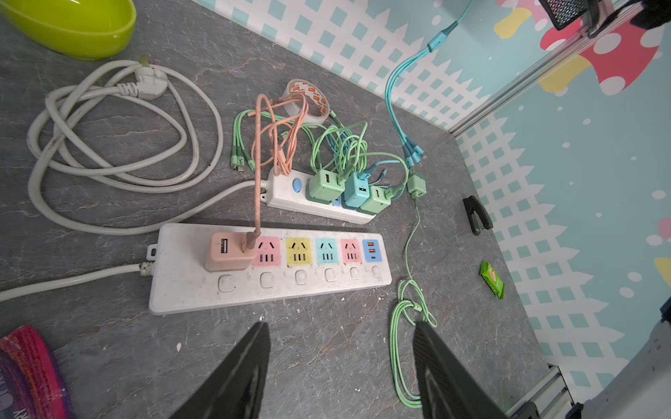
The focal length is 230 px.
the long white power strip @ [181, 275] camera depth - 0.22 metres
farther from lens, the salmon plug @ [228, 252] or the smaller strip @ [290, 196] - The smaller strip
depth at the spot at [404, 111] - 0.71 metres
the spot at [194, 63] depth (from camera) - 0.36 metres
depth gap the spot at [435, 169] vs the spot at [329, 275] - 0.36 metres
the spot at [581, 299] depth from viewpoint - 0.59 metres
